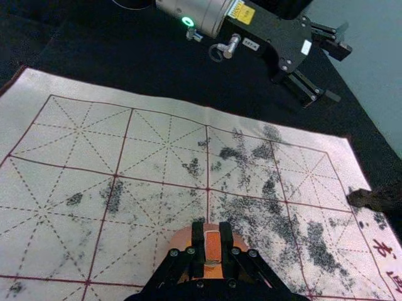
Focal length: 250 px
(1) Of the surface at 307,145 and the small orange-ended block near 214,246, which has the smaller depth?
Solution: The small orange-ended block near 214,246
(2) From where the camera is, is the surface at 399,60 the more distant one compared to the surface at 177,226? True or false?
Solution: True
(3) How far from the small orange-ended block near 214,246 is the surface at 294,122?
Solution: 31.2 cm
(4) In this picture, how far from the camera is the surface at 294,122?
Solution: 40.6 cm
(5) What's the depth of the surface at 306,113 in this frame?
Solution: 43.4 cm
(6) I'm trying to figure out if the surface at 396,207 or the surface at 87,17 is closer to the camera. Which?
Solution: The surface at 396,207
